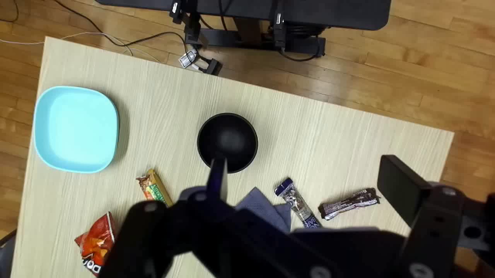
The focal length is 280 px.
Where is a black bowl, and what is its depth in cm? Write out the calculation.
Location: (227, 133)
Opposite edges: (199, 131), (257, 152)
Apparent size = sqrt((257 - 199)^2 + (152 - 131)^2) = 62 px
Actual size: about 12.4 cm
Distance from the camera = focal length * actual size / apparent size = 280 * 12.4 / 62 = 56.0 cm
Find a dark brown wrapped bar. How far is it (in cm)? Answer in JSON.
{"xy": [350, 203], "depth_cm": 59.7}
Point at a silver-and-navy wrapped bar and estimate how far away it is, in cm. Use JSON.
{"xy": [299, 203], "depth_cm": 61.0}
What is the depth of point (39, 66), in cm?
138.1
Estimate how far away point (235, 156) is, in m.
0.604
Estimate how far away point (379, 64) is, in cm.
126.0
